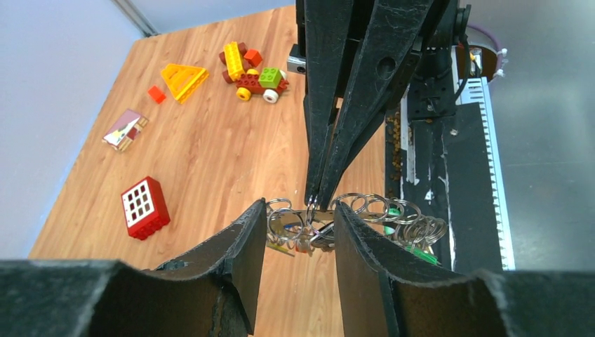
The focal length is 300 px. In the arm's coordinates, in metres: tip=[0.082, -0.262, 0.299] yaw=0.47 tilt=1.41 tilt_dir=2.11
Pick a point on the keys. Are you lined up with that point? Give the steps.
Keys: pixel (303, 240)
Going straight down, the gripper lands at: (320, 228)
Error right in the image ≈ -0.011 m
Error up in the image ≈ -0.006 m
Image right, in the arm's axes = (cos(yaw), sin(yaw)) = (cos(0.47), sin(0.47)) = (0.892, 0.453)
Image up, in the arm's axes = (-sin(yaw), cos(yaw)) = (-0.453, 0.892)
Move = error right × image right + error up × image up = -0.011 × (0.892, 0.453) + (-0.006) × (-0.453, 0.892) = (-0.007, -0.010) m
Goal = tip + move = (0.082, -0.262) + (-0.007, -0.010) = (0.075, -0.272) m
Length of the move = √((-0.007)² + (-0.010)²) = 0.012 m
Lined up (within 0.02 m)? 0.012 < 0.02, so yes
